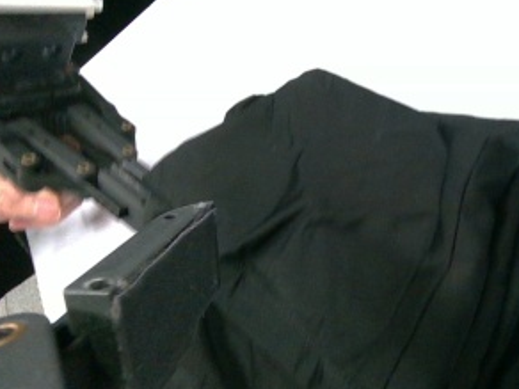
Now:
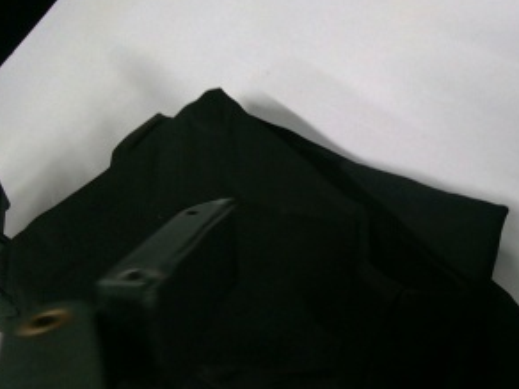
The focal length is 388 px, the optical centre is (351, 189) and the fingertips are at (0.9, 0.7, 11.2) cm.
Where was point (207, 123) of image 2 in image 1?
[308, 91]
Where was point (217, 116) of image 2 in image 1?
[318, 86]
